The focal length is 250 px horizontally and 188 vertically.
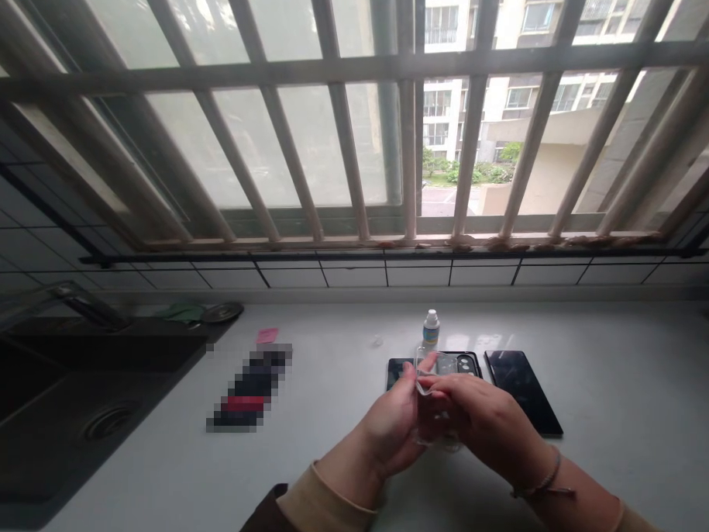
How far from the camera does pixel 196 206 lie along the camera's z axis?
1.901 ft

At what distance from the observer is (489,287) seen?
1.831ft

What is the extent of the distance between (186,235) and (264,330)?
13.11 inches

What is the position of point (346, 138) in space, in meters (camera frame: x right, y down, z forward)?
(-0.011, -0.275, 0.413)

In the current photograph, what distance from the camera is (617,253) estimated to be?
1.449ft

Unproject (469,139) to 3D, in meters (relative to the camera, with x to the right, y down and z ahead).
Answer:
(0.186, -0.273, 0.376)

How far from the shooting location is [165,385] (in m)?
0.534

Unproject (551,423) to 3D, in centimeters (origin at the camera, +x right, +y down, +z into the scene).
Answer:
(28.3, 30.5, 31.2)

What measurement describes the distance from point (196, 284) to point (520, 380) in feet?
2.569

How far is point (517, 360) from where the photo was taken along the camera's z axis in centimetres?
40.9

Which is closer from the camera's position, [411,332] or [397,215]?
[397,215]

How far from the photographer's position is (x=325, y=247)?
57.0cm

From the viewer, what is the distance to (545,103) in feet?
1.047

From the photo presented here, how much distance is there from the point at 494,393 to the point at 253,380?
39.1 cm

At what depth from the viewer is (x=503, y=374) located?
1.275 ft

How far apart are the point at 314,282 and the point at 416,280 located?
0.251 metres

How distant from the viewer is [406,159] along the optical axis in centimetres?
42.0

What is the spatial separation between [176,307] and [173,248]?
0.194 metres

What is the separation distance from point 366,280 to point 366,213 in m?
0.216
